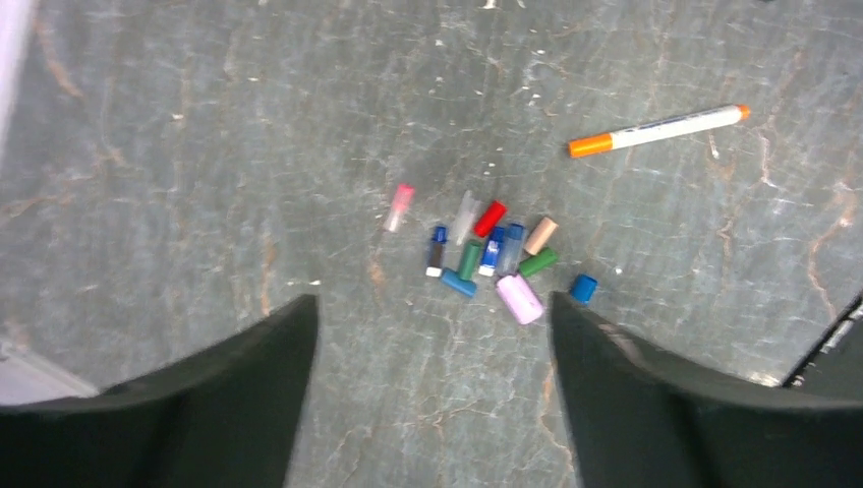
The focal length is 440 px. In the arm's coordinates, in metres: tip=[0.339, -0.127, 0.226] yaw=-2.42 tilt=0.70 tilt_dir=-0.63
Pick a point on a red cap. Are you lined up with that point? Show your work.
Red cap: at (496, 210)
Spot straight below the gripper: (481, 216)
Offset right in the image ~ 0.011 m
Offset up in the image ~ 0.005 m
Image right, in the arm's axes = (cos(yaw), sin(yaw)) = (cos(-2.42), sin(-2.42)) = (-0.751, -0.661)
Image up, in the arm's axes = (-sin(yaw), cos(yaw)) = (0.661, -0.751)
Move = offset right * image right + offset up * image up = 0.011 * (-0.751, -0.661) + 0.005 * (0.661, -0.751) = (-0.005, -0.011) m
Target = tip + move = (0.339, -0.127) + (-0.005, -0.011) = (0.334, -0.138) m
Distance to move = sqrt((-0.005)**2 + (-0.011)**2) = 0.012 m
Lined up (within 0.02 m)? 0.012 < 0.02, so yes
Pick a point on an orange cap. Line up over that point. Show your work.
Orange cap: at (594, 144)
Spot straight below the gripper: (481, 216)
Offset right in the image ~ 0.083 m
Offset up in the image ~ 0.055 m
Image right, in the arm's axes = (cos(yaw), sin(yaw)) = (cos(-2.42), sin(-2.42)) = (-0.751, -0.661)
Image up, in the arm's axes = (-sin(yaw), cos(yaw)) = (0.661, -0.751)
Move = offset right * image right + offset up * image up = 0.083 * (-0.751, -0.661) + 0.055 * (0.661, -0.751) = (-0.026, -0.096) m
Target = tip + move = (0.339, -0.127) + (-0.026, -0.096) = (0.313, -0.223) m
Distance to move = sqrt((-0.026)**2 + (-0.096)**2) = 0.099 m
Lined up before moving (within 0.02 m)? 0.099 >= 0.02, so no
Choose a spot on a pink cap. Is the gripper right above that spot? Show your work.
Pink cap: at (516, 294)
Spot straight below the gripper: (481, 216)
Offset right in the image ~ 0.029 m
Offset up in the image ~ -0.060 m
Image right, in the arm's axes = (cos(yaw), sin(yaw)) = (cos(-2.42), sin(-2.42)) = (-0.751, -0.661)
Image up, in the arm's axes = (-sin(yaw), cos(yaw)) = (0.661, -0.751)
Move = offset right * image right + offset up * image up = 0.029 * (-0.751, -0.661) + (-0.060) * (0.661, -0.751) = (-0.061, 0.026) m
Target = tip + move = (0.339, -0.127) + (-0.061, 0.026) = (0.278, -0.101) m
Distance to move = sqrt((-0.061)**2 + 0.026**2) = 0.066 m
Lined up (within 0.02 m)? 0.066 >= 0.02, so no
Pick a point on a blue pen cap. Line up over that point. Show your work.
Blue pen cap: at (585, 284)
Spot straight below the gripper: (481, 216)
Offset right in the image ~ 0.083 m
Offset up in the image ~ -0.051 m
Image right, in the arm's axes = (cos(yaw), sin(yaw)) = (cos(-2.42), sin(-2.42)) = (-0.751, -0.661)
Image up, in the arm's axes = (-sin(yaw), cos(yaw)) = (0.661, -0.751)
Move = offset right * image right + offset up * image up = 0.083 * (-0.751, -0.661) + (-0.051) * (0.661, -0.751) = (-0.096, -0.017) m
Target = tip + move = (0.339, -0.127) + (-0.096, -0.017) = (0.243, -0.144) m
Distance to move = sqrt((-0.096)**2 + (-0.017)**2) = 0.097 m
Lined up before moving (within 0.02 m)? 0.097 >= 0.02, so no
